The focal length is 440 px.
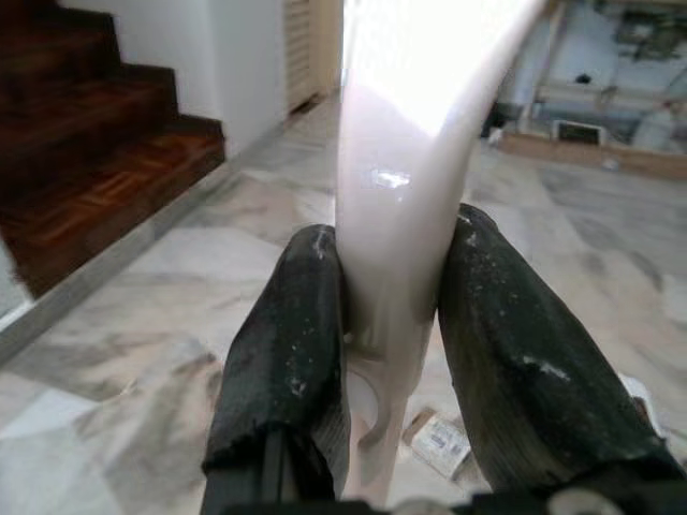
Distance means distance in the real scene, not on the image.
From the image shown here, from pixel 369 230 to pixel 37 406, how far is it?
43.67 inches

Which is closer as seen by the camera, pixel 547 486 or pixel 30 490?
pixel 547 486

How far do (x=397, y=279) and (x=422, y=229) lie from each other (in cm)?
1.0

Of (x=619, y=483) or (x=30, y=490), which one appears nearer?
(x=619, y=483)

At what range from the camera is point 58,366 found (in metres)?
0.988

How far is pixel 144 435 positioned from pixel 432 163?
987 mm

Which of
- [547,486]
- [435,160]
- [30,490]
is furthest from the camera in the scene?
[30,490]

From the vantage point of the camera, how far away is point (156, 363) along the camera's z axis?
1.009m

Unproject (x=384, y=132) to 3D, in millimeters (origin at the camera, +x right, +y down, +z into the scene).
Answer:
(6, -17, 64)

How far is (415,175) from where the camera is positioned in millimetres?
64

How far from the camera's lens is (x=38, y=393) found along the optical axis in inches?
36.66

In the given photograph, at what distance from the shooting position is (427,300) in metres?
0.080

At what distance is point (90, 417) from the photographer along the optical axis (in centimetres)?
89.5

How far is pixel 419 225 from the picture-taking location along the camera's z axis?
0.068 metres

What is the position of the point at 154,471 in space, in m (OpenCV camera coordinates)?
(-0.360, 0.420, 0.823)

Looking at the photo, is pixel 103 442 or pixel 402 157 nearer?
pixel 402 157

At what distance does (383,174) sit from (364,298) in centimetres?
2.4

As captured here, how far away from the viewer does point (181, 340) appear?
1.067m

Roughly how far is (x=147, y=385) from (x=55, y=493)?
238 mm

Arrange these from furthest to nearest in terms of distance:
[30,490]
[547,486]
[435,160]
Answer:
1. [30,490]
2. [547,486]
3. [435,160]

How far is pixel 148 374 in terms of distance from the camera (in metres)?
0.981

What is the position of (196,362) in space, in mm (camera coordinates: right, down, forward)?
(-343, 261, 1017)
